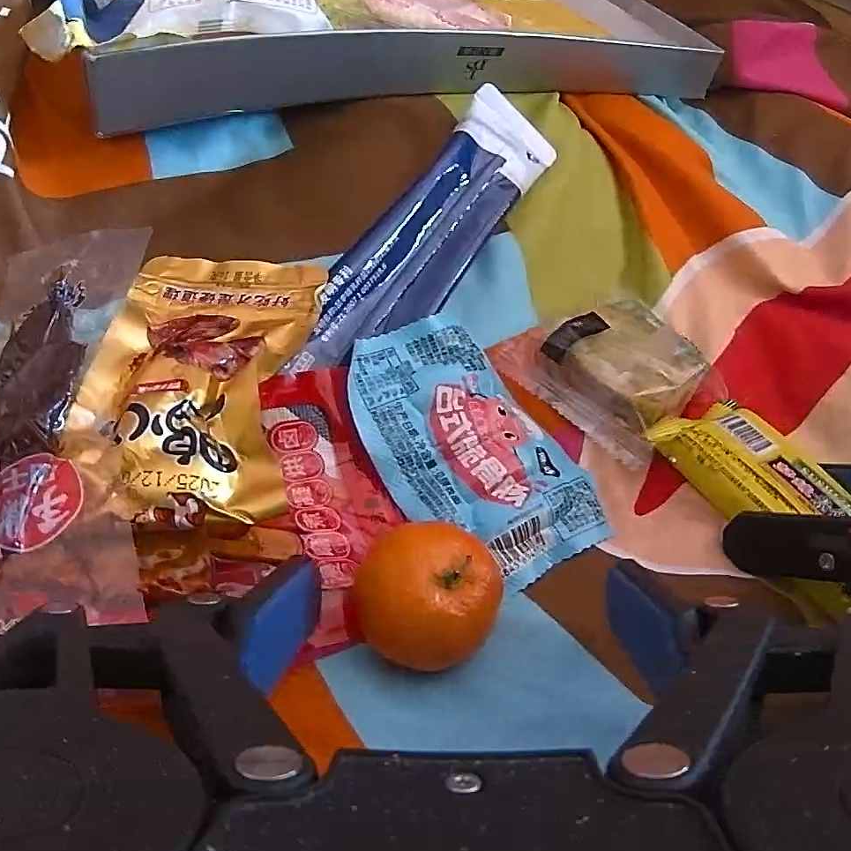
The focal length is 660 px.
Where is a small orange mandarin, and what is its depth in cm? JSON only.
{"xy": [428, 593], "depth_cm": 14.1}
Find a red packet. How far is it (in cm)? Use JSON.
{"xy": [316, 477], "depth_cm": 18.2}
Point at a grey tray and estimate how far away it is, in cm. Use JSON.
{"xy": [369, 63], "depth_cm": 23.9}
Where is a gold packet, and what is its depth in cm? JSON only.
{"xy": [201, 389], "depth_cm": 15.7}
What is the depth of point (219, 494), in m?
0.141
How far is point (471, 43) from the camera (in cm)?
25.1
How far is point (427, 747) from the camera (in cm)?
13.5
